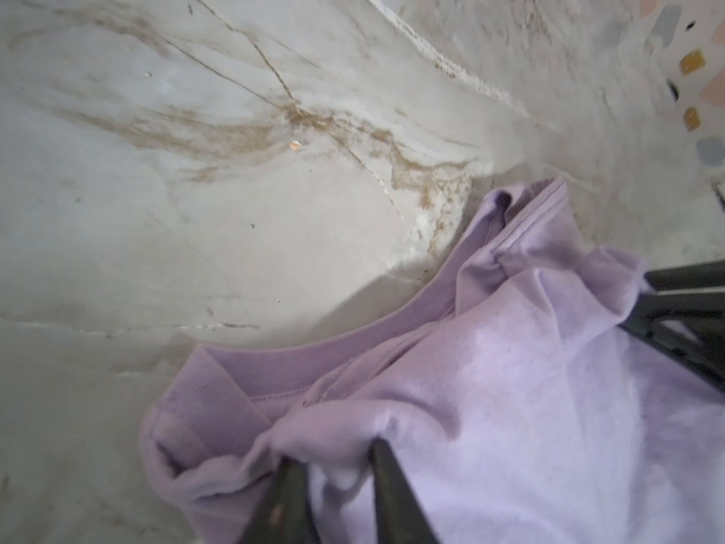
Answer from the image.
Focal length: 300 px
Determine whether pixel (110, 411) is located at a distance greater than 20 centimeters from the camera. No.
